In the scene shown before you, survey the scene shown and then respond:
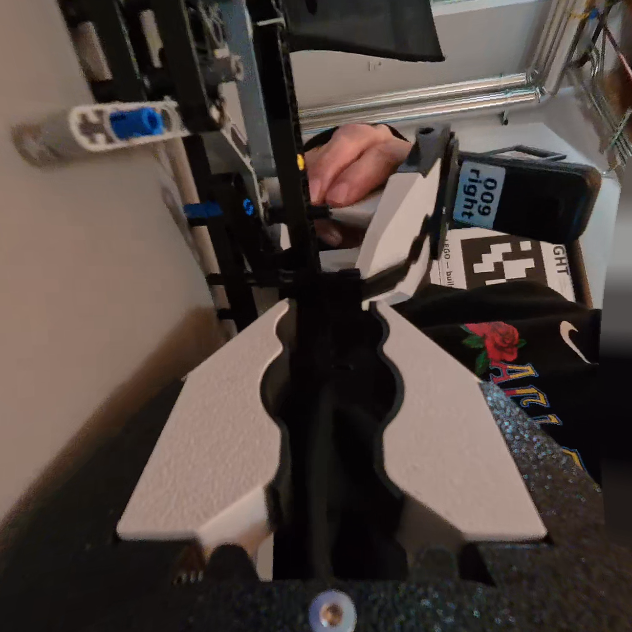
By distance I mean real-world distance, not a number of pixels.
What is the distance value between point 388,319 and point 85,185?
86mm

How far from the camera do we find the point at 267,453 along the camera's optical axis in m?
0.075

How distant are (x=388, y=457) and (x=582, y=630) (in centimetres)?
3.6

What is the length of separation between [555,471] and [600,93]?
4439 millimetres

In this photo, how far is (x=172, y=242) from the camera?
5.49 inches

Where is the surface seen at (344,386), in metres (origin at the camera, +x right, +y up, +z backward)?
(0.024, -0.058, -0.311)

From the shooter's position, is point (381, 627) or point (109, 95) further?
point (109, 95)

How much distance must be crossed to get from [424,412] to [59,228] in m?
0.089

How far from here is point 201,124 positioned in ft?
0.342

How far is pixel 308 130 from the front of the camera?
3928mm

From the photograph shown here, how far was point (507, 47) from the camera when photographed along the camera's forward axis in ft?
11.764

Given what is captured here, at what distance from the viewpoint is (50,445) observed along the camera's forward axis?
3.10 inches

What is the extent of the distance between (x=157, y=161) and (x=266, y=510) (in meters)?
0.116

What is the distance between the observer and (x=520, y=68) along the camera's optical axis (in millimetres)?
3744

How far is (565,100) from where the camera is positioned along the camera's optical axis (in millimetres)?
3662

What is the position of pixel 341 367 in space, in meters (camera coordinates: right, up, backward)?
(0.011, -0.022, -0.163)

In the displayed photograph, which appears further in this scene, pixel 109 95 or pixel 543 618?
pixel 109 95

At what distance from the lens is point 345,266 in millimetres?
206

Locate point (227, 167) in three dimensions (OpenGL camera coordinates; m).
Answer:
(-0.027, 0.046, -0.129)

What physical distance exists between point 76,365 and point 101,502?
33 mm
